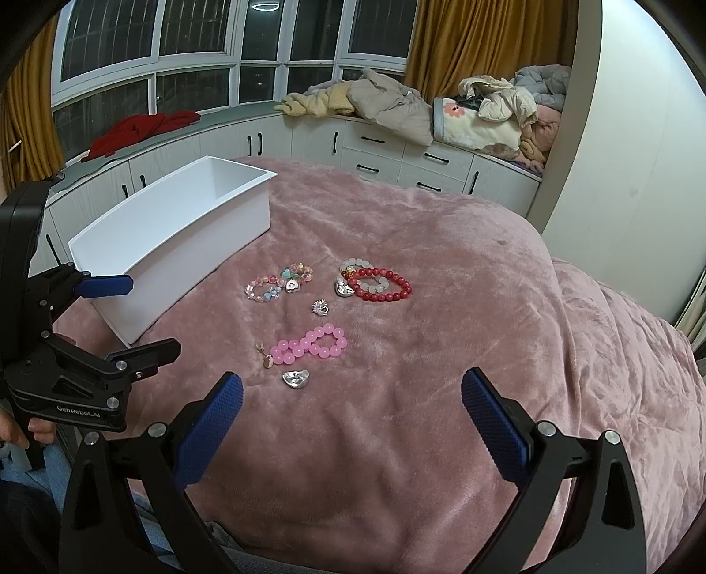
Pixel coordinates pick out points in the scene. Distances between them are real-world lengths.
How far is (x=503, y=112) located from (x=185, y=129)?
141.8 centimetres

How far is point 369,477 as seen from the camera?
173mm

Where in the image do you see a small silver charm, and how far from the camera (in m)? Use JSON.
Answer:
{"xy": [321, 307], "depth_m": 0.317}

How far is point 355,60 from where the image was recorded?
141.7 centimetres

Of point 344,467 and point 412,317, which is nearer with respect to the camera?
point 344,467

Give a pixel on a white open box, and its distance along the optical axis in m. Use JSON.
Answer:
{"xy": [177, 239], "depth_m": 0.250}

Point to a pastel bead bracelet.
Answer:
[278,283]

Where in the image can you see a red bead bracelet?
(381, 285)

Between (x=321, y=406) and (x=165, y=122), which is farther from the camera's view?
(x=165, y=122)

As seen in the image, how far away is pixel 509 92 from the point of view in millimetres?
823

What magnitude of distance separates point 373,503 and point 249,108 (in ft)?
6.32

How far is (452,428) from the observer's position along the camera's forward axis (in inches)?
7.51

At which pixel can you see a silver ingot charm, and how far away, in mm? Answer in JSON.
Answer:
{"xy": [296, 379], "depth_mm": 250}

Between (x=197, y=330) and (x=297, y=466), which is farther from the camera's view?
(x=197, y=330)

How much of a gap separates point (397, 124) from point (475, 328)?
3.883 feet

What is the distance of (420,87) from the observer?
51.85 inches

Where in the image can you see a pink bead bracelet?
(312, 343)

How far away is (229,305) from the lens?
0.29m

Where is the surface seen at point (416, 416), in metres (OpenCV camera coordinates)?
(0.054, 0.104, 0.209)

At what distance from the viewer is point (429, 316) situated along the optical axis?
295 millimetres

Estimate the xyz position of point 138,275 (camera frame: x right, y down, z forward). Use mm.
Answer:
(-226, -19, 219)

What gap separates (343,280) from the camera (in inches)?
14.06
